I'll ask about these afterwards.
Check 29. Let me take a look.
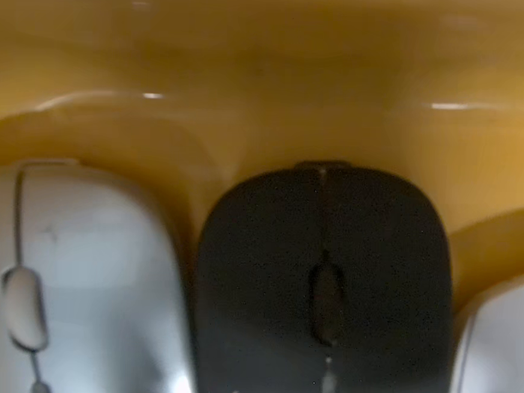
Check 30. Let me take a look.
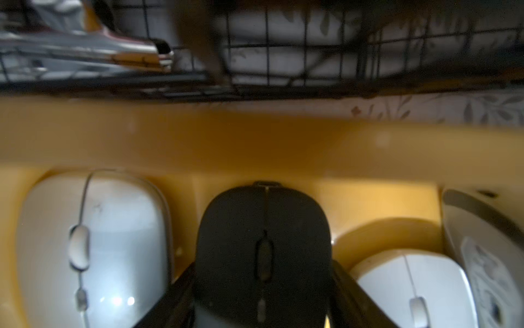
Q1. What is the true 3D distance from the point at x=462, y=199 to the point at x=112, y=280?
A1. About 148 mm.

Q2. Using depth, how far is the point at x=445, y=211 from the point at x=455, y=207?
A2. About 4 mm.

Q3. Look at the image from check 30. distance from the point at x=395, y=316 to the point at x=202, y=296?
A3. About 75 mm.

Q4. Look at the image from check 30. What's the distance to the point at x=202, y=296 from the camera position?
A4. About 66 mm.

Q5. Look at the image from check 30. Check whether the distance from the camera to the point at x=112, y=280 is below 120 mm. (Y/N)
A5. Y.

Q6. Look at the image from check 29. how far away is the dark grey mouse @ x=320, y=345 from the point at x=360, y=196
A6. About 28 mm.

